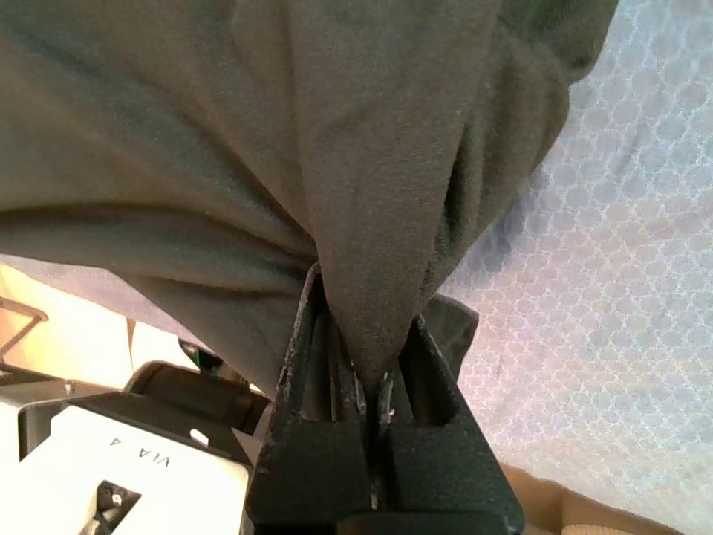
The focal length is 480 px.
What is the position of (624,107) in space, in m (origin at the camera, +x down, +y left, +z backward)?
(-0.047, -0.078, -0.148)

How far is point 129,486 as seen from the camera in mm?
351

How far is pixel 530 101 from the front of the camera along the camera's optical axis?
126 millimetres

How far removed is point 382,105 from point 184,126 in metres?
0.073

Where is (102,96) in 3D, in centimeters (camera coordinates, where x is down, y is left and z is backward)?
(-5.7, 8.4, -15.2)

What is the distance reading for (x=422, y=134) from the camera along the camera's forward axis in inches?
4.61

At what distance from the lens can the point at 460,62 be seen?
0.374 feet

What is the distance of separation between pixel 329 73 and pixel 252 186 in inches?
2.00

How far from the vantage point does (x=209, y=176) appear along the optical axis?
15.4cm

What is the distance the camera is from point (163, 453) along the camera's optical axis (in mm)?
372

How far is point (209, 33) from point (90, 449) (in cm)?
35.9

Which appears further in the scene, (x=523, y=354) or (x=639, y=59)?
(x=523, y=354)

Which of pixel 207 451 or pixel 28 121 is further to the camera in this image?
pixel 207 451

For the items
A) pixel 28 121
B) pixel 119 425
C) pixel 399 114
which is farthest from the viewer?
pixel 119 425

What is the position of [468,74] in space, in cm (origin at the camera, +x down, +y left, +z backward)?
(-4.5, -2.6, -11.5)

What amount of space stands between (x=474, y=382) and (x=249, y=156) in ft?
0.478

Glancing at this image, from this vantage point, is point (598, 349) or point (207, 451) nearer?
point (598, 349)

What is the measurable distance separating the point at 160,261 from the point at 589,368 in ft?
0.579

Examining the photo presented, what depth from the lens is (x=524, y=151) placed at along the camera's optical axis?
133 millimetres

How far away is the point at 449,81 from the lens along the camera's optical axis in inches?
4.53

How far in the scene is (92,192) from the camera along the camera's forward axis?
0.169 m

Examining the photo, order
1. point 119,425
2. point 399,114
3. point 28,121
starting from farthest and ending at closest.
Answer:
point 119,425
point 28,121
point 399,114

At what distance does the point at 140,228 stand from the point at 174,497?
269 millimetres
